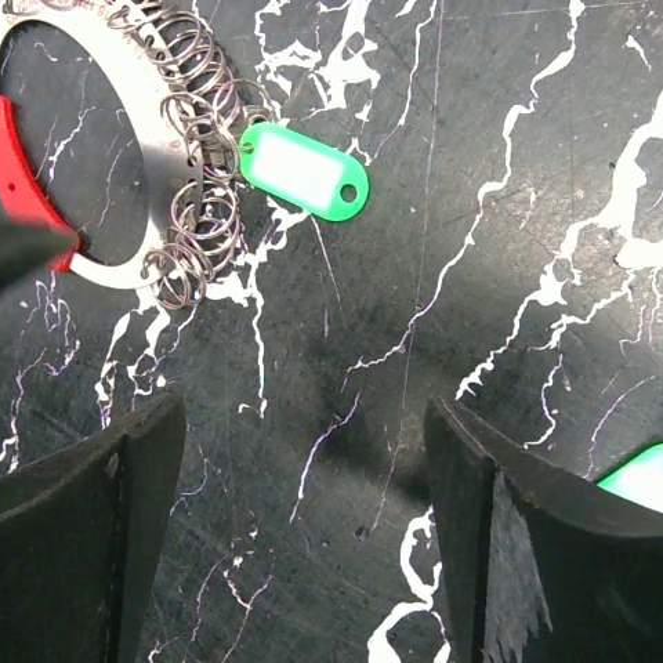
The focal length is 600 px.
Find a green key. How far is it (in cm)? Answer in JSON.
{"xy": [293, 166], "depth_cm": 20.3}
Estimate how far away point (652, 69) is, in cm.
17.0
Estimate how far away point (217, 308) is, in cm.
21.8
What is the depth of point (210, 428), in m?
0.222
